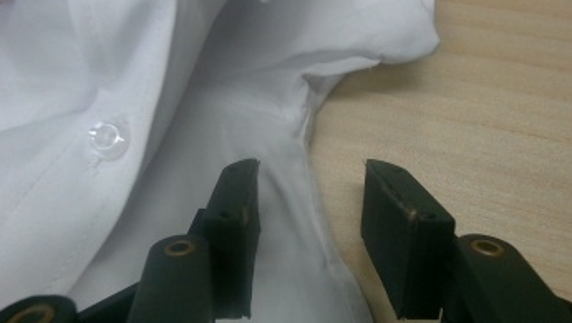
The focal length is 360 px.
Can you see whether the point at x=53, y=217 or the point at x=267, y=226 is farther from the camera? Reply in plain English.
It would be the point at x=267, y=226.
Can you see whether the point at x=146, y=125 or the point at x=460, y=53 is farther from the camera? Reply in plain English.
It would be the point at x=460, y=53.
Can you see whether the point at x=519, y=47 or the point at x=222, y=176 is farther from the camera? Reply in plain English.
It would be the point at x=519, y=47.
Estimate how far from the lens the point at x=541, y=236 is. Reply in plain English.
Depth: 0.111m.
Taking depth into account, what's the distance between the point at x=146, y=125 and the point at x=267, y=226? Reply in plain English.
Around 0.058m.
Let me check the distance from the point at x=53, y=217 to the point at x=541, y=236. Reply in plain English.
The distance is about 0.134m.
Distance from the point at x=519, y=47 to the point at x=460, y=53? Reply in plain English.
Close to 0.020m.
